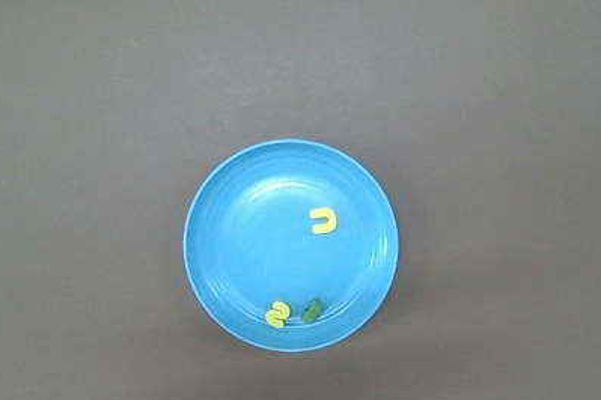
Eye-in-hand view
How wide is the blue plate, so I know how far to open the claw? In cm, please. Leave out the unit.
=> 19.7
